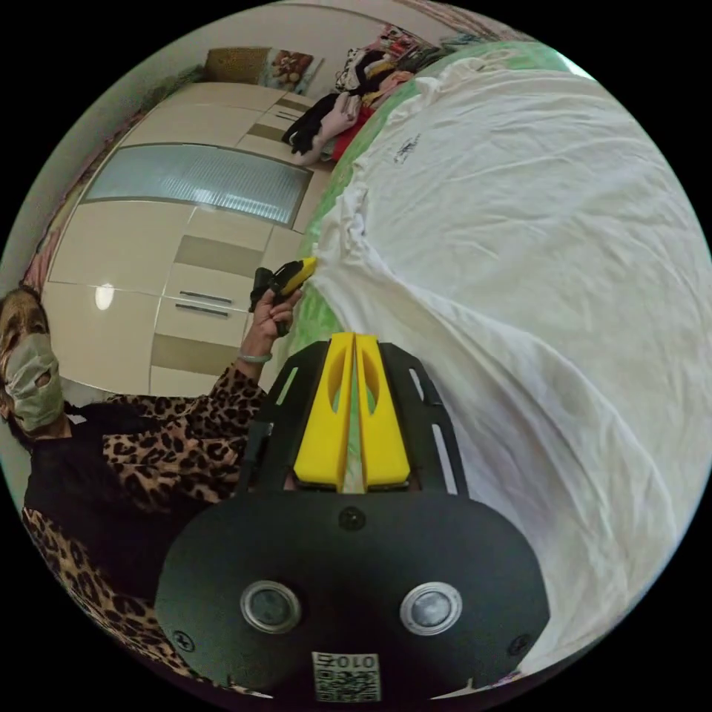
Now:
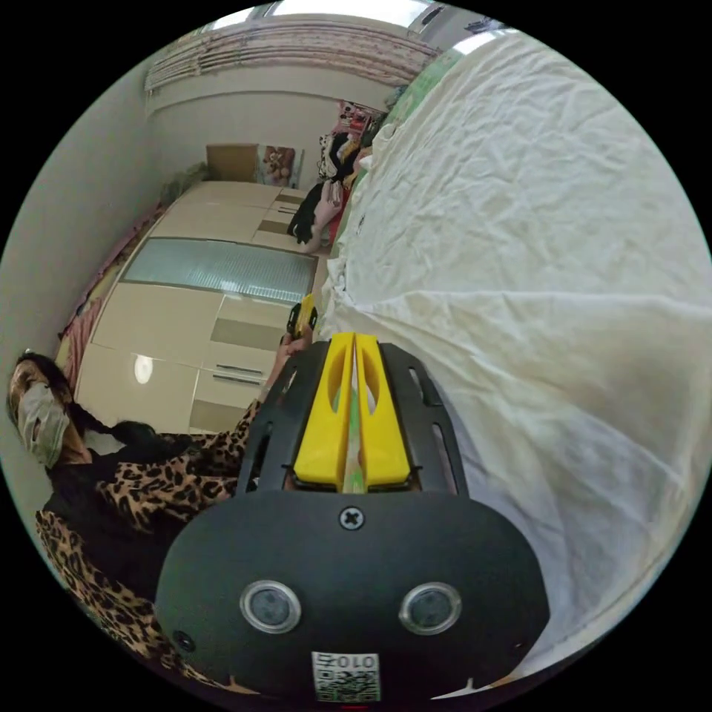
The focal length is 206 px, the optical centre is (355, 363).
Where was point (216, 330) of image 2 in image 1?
[181, 249]
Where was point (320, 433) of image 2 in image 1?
moved
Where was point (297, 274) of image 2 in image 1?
[285, 187]
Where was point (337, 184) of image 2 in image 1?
[356, 98]
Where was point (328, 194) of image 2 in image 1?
[343, 107]
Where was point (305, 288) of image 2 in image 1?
[293, 204]
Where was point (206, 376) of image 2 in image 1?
[168, 305]
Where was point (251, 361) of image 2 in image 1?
[218, 287]
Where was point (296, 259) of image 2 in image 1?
[286, 170]
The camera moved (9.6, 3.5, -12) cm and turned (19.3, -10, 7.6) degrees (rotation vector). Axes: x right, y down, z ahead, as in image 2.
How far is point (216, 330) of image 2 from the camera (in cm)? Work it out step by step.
Same point in image 1: (181, 249)
Lens distortion: too large to triangulate
Estimated depth: about 104.3 cm
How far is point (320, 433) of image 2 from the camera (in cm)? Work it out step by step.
Same point in image 1: it moved, so can't triangulate
Estimated depth: about 7.2 cm
